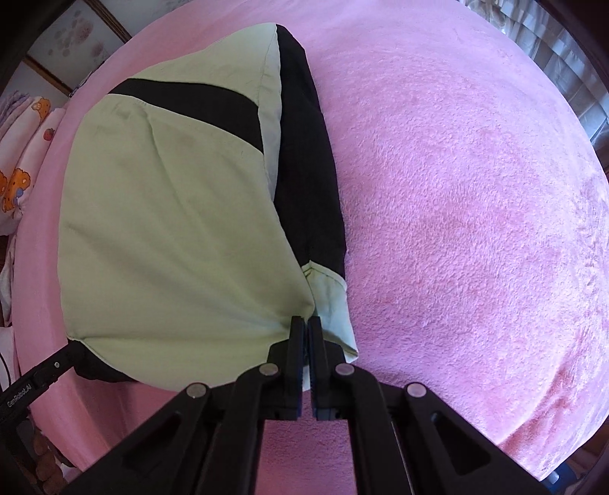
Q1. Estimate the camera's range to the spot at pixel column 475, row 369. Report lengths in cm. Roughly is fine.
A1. about 13 centimetres

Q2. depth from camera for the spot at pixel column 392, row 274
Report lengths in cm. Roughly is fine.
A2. about 15 centimetres

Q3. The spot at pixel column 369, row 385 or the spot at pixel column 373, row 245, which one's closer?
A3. the spot at pixel column 369, row 385

